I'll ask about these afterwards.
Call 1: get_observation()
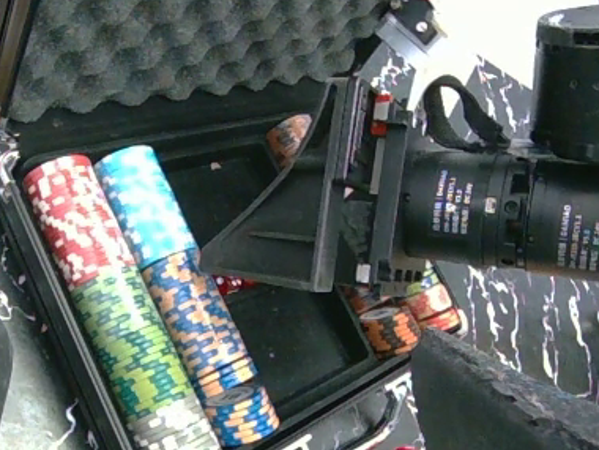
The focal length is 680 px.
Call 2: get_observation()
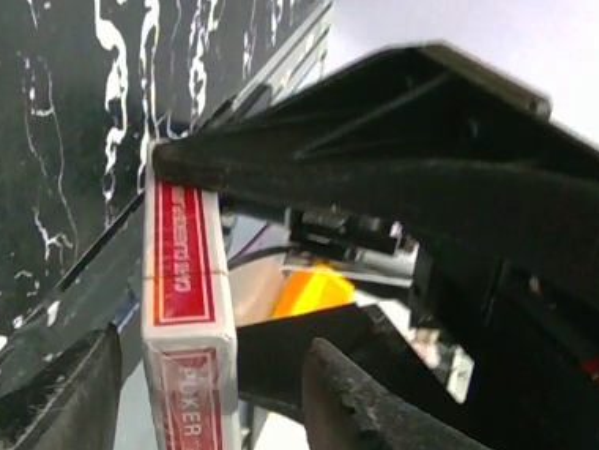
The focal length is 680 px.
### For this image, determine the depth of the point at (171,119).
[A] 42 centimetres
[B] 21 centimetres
[A]

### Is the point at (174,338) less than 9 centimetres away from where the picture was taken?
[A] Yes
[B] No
[B]

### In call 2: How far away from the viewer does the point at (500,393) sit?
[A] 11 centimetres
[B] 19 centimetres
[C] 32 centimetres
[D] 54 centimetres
[B]

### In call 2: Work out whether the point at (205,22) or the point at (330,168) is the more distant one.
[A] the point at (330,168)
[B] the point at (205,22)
[B]

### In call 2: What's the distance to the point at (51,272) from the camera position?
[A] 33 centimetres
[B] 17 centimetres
[A]

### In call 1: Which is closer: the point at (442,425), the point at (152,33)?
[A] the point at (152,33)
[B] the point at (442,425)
[B]

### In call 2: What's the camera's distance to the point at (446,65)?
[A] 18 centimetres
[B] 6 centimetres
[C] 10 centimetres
[A]

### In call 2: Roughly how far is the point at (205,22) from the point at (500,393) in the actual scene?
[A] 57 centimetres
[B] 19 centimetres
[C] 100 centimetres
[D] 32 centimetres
[D]

